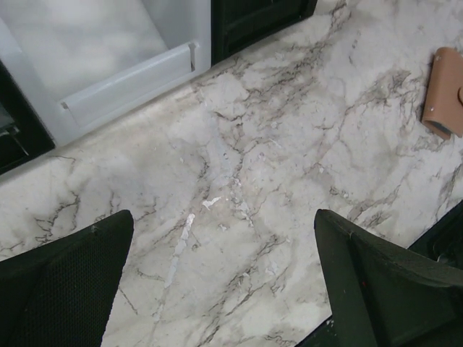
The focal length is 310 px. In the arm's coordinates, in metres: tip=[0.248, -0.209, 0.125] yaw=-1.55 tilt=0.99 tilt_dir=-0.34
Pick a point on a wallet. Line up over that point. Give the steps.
Wallet: pixel (447, 97)
Spot straight below the gripper: (159, 203)
Gap right in the image: about 0.374 m
Gap up in the image: about 0.131 m
Image right, in the arm's axes = (cos(yaw), sin(yaw)) = (cos(-1.55), sin(-1.55)) = (0.021, -1.000)
Image up, in the arm's axes = (-sin(yaw), cos(yaw)) = (1.000, 0.021)
Move = gap right * image right + gap up * image up = 0.374 * (0.021, -1.000) + 0.131 * (1.000, 0.021) = (0.139, -0.371) m
Target = tip + move = (0.248, -0.209) + (0.139, -0.371) = (0.387, -0.580) m
Length of the move = sqrt(0.139^2 + (-0.371)^2) = 0.396 m
Lined up to begin with (within 0.02 m)? 0.396 >= 0.02, so no
